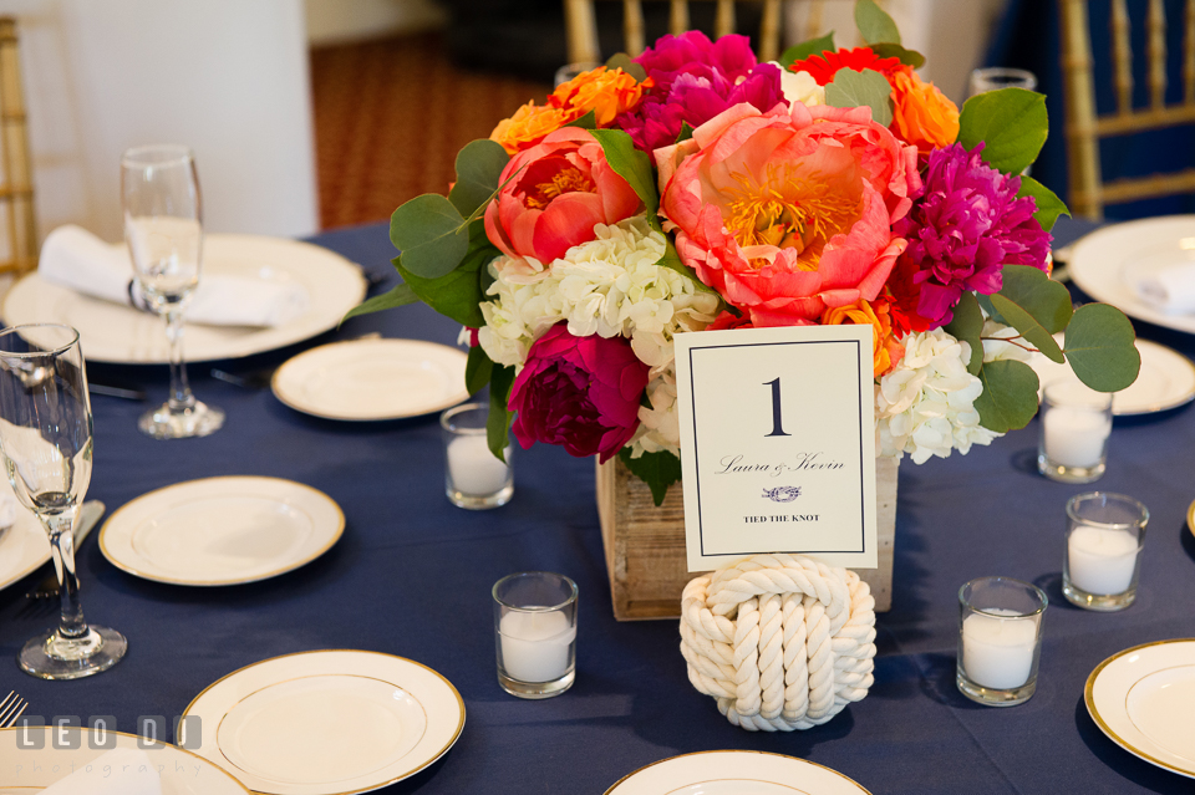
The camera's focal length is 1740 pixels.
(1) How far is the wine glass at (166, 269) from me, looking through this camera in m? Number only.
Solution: 1.193
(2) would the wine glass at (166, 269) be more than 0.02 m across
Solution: yes
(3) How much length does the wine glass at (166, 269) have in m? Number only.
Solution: 0.200
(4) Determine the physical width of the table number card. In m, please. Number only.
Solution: 0.099
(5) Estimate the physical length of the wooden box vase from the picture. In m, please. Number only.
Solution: 0.164
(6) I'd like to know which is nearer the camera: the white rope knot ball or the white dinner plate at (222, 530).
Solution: white rope knot ball
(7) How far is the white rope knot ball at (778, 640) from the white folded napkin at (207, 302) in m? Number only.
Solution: 0.631
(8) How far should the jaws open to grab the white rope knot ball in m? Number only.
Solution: 0.097
